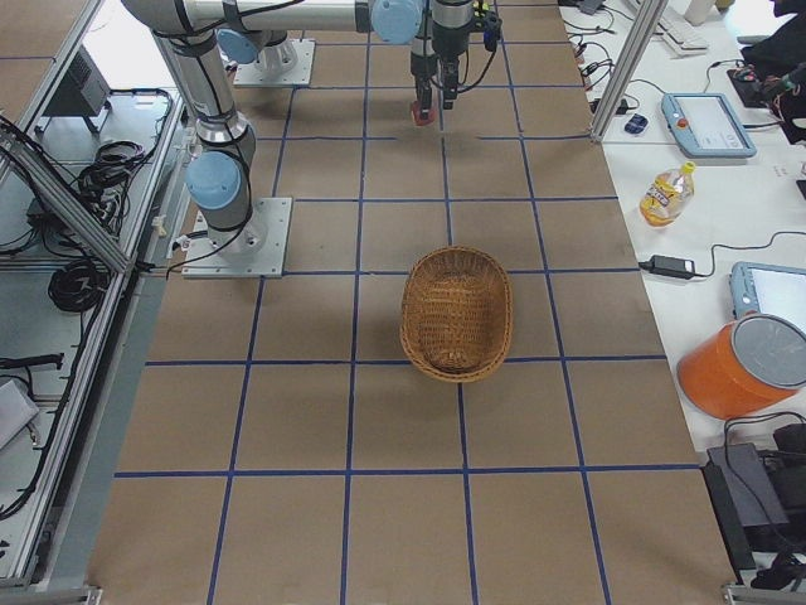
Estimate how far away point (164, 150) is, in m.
2.33
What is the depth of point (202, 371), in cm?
105.5
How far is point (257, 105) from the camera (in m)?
1.49
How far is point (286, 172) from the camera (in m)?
1.35
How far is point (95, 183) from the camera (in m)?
2.17
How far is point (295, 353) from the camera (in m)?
1.08
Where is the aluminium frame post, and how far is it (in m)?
(639, 30), 1.117 m
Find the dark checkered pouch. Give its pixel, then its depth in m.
(636, 124), 1.521 m
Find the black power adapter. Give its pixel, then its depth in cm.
(683, 269), 125.3 cm
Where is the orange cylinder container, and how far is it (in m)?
(742, 366), 0.920 m
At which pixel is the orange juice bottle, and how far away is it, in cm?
(669, 192), 124.3 cm
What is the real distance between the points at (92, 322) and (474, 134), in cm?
163.6
